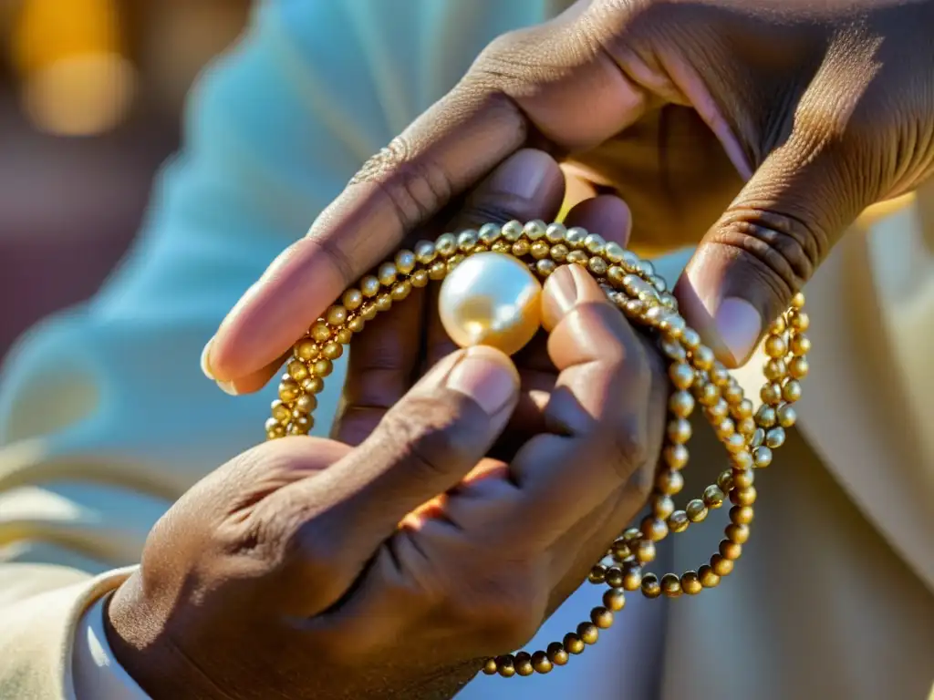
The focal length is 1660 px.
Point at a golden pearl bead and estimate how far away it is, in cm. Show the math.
Position in the image: (491, 303)
Edge pixels: (441, 292), (541, 314)
Size in the image = sqrt((541 - 441)^2 + (314 - 292)^2) = 102 px
Actual size: about 2.1 cm
Distance = focal length * actual size / size in the image = 1660 * 2.1 / 102 = 34.2 cm
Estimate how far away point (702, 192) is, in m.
0.442
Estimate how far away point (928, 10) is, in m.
0.372
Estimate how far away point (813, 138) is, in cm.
36.1
